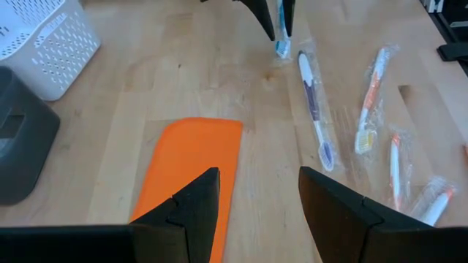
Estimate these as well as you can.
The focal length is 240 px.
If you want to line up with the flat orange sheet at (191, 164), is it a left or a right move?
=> left
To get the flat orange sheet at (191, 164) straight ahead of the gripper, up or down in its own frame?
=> down
